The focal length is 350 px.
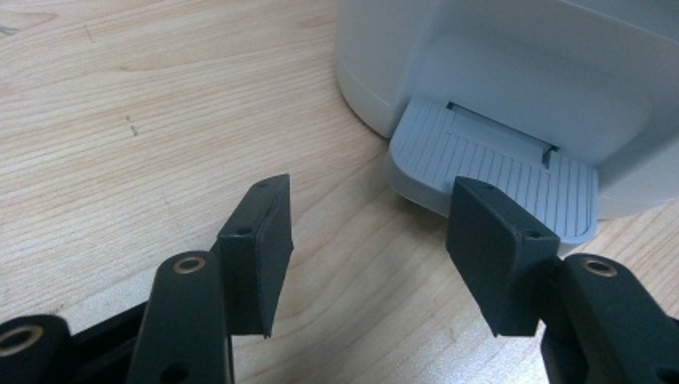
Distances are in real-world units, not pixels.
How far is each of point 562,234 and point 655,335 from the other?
0.054 meters

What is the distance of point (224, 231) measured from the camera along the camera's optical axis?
7.1 centimetres

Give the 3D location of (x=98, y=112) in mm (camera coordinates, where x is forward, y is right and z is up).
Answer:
(142, -99, 33)

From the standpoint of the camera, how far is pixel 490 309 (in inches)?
3.12

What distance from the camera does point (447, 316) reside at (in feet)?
0.381

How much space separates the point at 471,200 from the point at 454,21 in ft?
0.171

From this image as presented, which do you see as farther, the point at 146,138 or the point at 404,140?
the point at 146,138

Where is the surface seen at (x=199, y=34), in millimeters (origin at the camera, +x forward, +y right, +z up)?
(174, -71, 80)

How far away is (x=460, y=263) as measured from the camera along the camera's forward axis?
9.2 cm

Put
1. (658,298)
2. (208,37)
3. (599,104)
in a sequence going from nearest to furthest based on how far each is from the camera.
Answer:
(599,104) < (658,298) < (208,37)

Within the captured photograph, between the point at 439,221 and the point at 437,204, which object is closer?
the point at 437,204

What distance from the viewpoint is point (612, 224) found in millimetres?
141

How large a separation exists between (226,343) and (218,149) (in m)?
0.103

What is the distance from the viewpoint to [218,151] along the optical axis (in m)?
0.139

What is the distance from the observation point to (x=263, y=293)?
72mm

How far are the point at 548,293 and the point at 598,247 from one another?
86mm

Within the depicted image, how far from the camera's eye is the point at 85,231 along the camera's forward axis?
116 millimetres
